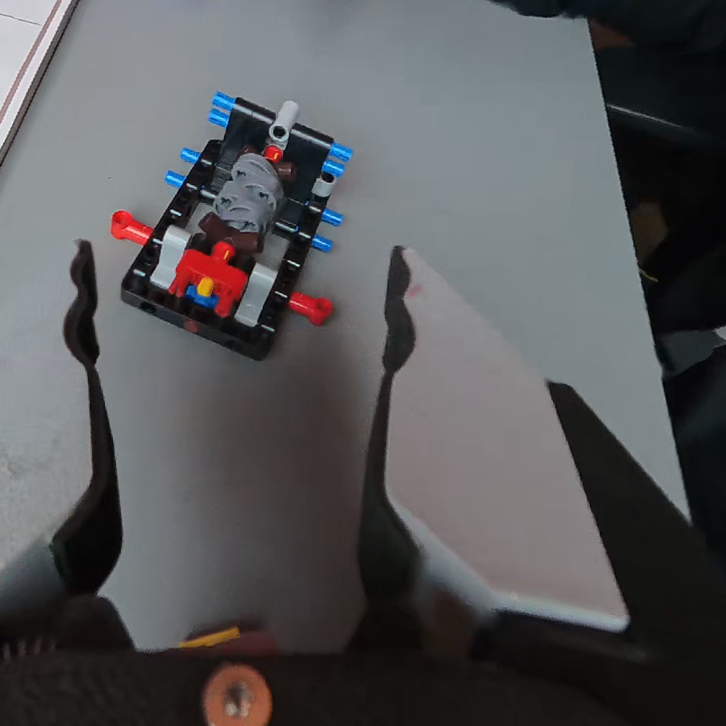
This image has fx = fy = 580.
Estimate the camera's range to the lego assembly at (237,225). Approximately 7.6 inches.
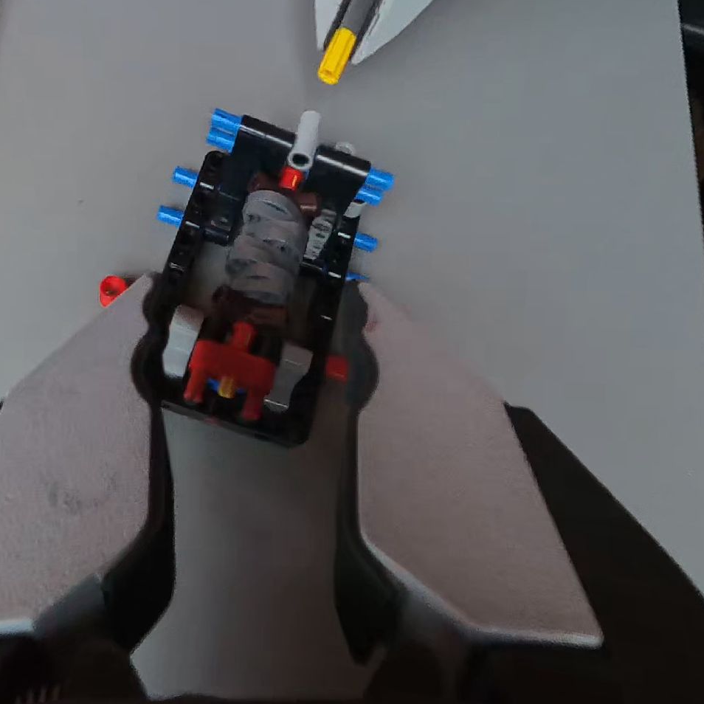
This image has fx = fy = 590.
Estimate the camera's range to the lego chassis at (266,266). Approximately 6.4 inches.
